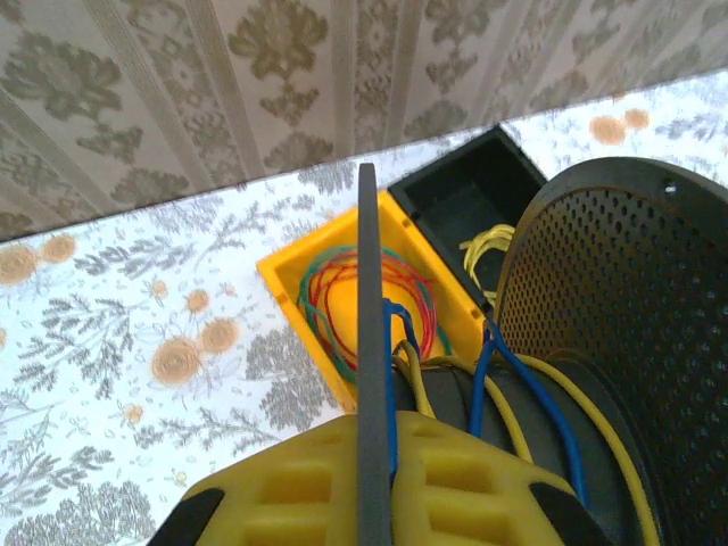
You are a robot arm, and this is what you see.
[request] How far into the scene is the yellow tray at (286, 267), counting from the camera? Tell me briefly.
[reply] It's 34.2 centimeters away.
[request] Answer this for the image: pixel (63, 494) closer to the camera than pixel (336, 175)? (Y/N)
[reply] Y
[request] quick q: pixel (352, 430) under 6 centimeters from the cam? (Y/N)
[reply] N
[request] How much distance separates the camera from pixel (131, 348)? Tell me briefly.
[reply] Around 38.4 centimeters.
